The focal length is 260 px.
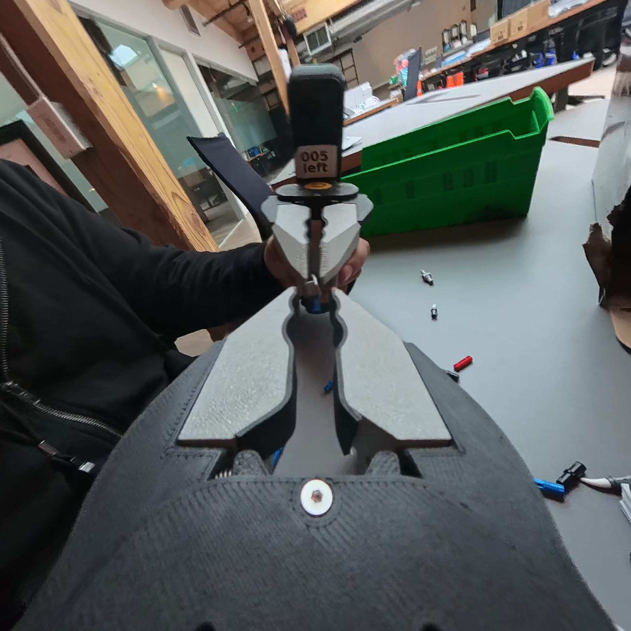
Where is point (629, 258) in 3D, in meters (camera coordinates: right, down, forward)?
(0.267, -0.048, 0.225)

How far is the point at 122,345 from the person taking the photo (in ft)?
1.095

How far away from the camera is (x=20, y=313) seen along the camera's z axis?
0.247 metres

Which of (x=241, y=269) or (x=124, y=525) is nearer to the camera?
(x=124, y=525)

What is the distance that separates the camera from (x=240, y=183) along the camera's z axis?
1.223 m

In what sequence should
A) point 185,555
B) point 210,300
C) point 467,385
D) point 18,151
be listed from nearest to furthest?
point 185,555 → point 467,385 → point 210,300 → point 18,151

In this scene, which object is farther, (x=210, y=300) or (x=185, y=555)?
(x=210, y=300)

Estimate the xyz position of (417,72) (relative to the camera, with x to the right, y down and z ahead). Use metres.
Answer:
(0.966, -2.301, 2.506)

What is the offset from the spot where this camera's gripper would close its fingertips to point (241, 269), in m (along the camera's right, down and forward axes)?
(-0.105, -0.051, 0.224)

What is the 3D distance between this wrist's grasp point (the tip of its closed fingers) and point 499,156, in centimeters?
30.2

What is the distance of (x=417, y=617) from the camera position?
0.037 meters

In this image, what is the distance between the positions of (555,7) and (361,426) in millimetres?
3530

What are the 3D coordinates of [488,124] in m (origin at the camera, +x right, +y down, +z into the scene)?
(0.281, -0.309, 0.429)

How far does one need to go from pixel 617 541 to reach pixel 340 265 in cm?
18.0

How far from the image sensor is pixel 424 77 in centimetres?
407.1

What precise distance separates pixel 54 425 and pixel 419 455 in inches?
13.19

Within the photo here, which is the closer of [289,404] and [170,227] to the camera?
[289,404]

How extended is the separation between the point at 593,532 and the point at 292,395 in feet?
0.518

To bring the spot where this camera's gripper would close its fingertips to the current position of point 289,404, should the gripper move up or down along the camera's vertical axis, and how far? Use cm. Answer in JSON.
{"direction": "down", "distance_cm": 3.9}

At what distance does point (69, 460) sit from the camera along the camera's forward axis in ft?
0.796

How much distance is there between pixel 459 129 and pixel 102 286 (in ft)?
1.937

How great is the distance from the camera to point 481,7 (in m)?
4.758

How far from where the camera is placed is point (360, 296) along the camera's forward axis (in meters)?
0.327

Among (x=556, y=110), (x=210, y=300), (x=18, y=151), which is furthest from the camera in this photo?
(x=556, y=110)

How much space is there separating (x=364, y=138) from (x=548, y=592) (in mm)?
1019

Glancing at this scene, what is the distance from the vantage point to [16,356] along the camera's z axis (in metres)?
0.239

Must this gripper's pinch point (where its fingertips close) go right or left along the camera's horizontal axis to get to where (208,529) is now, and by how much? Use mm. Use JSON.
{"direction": "left", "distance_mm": 18}
